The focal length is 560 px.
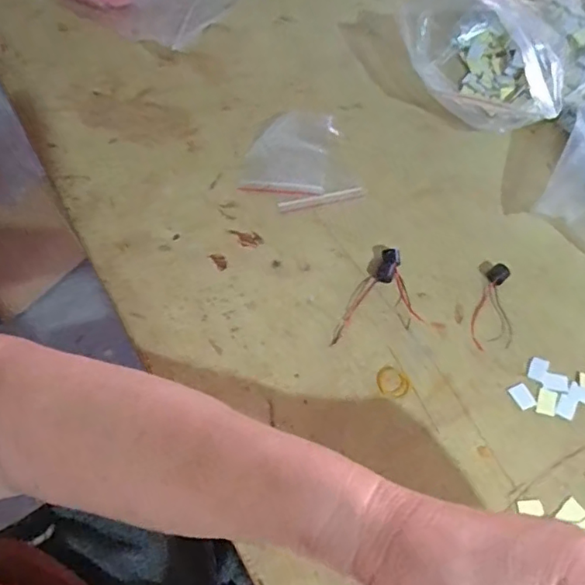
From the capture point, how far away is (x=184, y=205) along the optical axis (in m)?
0.396

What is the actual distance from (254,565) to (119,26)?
42.7 centimetres

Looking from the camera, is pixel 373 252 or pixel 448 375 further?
pixel 373 252

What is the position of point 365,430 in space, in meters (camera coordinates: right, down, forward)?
(0.042, 0.080, 0.323)

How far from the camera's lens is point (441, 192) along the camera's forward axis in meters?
0.406

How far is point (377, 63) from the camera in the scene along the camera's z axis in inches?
18.53

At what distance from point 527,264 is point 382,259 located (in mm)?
100

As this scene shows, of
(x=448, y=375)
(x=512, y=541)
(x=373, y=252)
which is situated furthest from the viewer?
(x=373, y=252)

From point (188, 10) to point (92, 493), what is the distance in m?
0.383

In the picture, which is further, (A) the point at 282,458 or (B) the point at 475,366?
(B) the point at 475,366

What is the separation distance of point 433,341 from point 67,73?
1.167 ft

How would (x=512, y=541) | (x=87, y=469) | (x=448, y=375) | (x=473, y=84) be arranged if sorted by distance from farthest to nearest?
(x=473, y=84) > (x=448, y=375) > (x=87, y=469) > (x=512, y=541)

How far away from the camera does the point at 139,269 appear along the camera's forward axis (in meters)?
0.376

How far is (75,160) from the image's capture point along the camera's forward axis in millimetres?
410

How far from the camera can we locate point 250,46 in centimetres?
47.2

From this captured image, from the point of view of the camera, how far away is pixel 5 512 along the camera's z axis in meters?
0.480

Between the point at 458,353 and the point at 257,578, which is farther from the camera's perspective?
the point at 458,353

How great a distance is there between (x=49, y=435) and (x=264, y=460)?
11.9 cm

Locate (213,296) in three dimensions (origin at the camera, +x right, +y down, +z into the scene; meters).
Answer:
(-0.051, 0.003, 0.363)

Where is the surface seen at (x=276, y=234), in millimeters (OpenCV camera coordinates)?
(-11, -40, 390)

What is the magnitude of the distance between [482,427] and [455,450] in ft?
0.072

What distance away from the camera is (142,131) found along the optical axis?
42.4 centimetres

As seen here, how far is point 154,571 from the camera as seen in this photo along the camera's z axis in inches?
17.79
